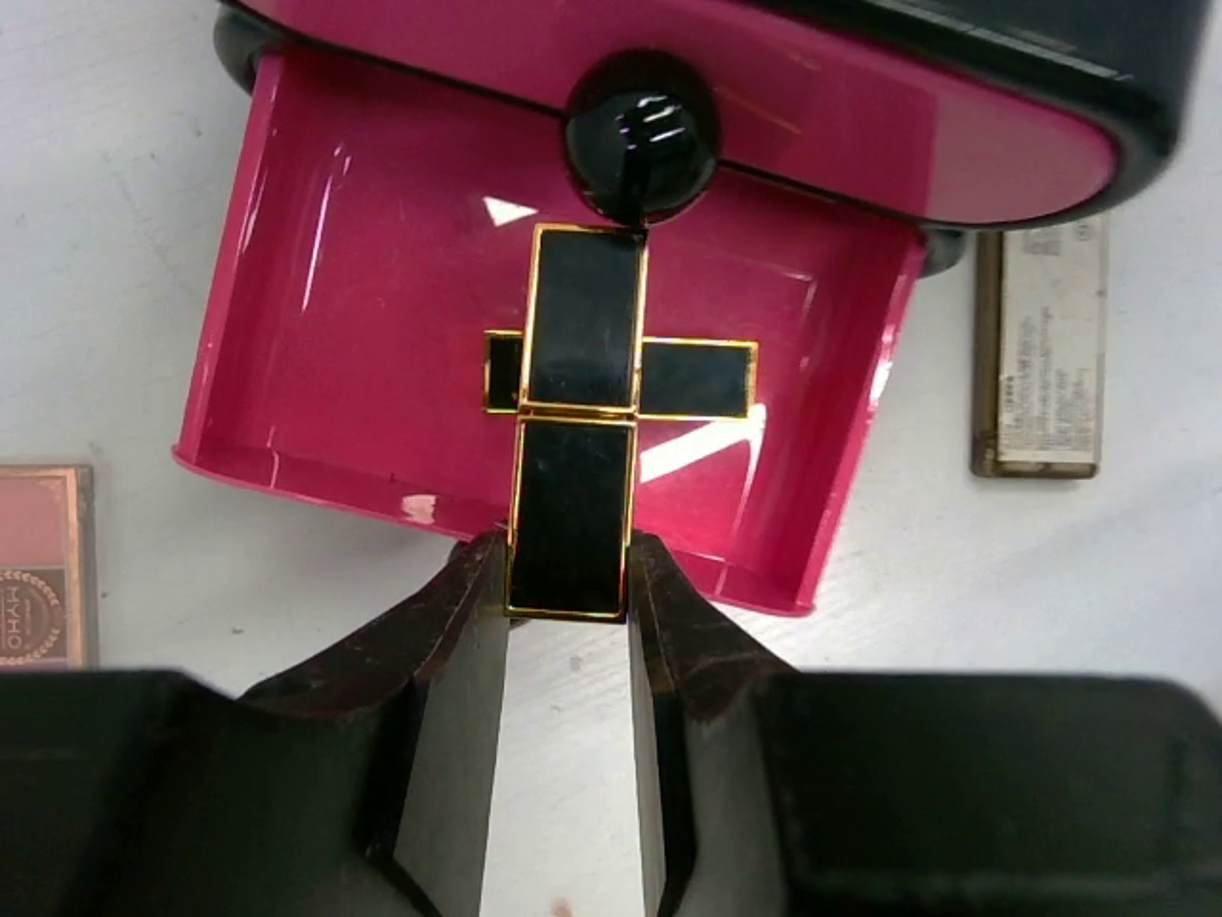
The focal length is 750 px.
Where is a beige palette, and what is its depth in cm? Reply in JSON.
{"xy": [1041, 352], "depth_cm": 30.6}
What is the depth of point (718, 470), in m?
0.23
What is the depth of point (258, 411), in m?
0.21
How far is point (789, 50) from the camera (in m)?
0.12
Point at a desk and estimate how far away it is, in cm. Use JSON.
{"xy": [115, 251], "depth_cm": 26.4}
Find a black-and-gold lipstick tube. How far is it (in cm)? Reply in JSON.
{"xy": [583, 325], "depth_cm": 14.0}
